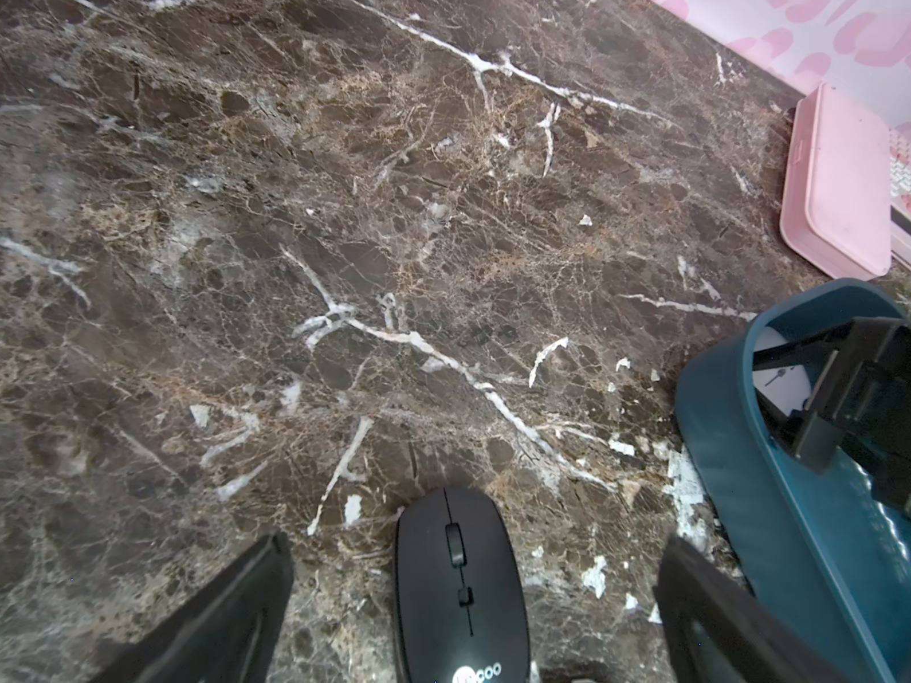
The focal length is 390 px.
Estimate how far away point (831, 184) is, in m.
0.33
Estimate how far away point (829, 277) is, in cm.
34.0
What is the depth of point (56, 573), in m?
0.15
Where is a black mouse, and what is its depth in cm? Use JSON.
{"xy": [462, 627], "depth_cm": 16.1}
